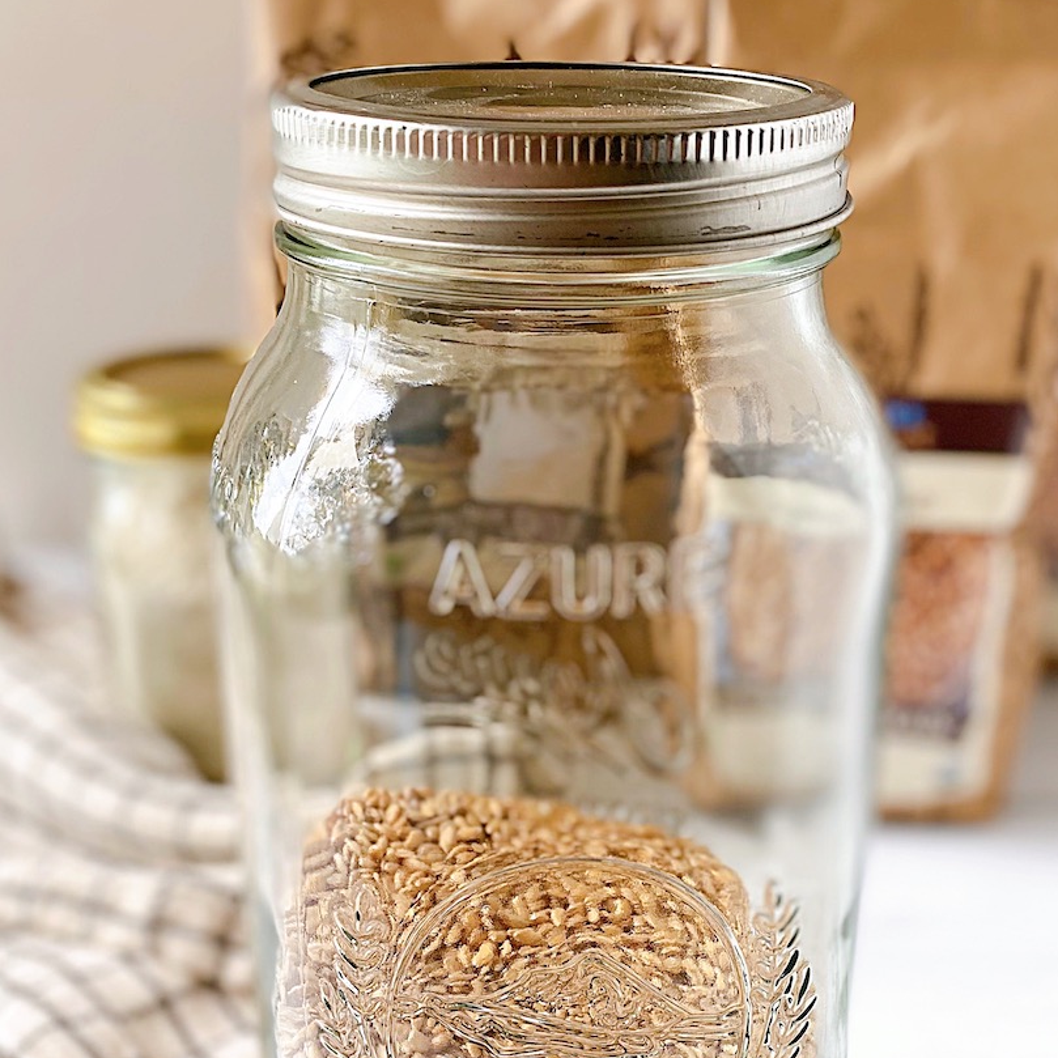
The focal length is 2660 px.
Lengthwise, the small glass jar with gold lid @ (157,538) comes in at around 0.112 m.
The depth of the small glass jar with gold lid @ (157,538) is 0.694 m.
